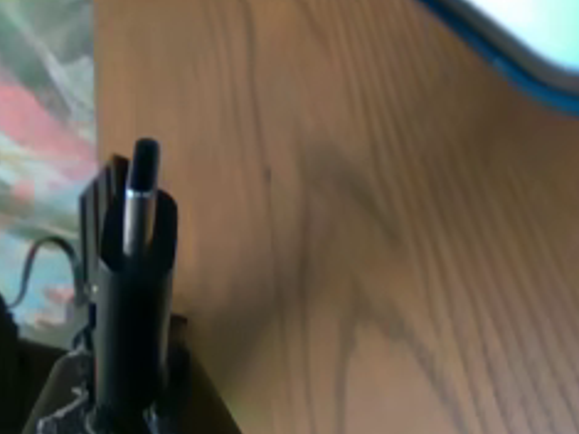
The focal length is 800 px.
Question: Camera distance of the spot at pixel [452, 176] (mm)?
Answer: 373 mm.

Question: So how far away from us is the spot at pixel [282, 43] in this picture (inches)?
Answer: 20.1 in.

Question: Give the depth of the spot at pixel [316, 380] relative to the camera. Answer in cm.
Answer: 40.4 cm.

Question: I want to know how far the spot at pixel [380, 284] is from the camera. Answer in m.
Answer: 0.388 m.

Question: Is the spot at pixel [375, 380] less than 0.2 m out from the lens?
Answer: No.

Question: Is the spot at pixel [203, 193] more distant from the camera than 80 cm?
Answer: No.

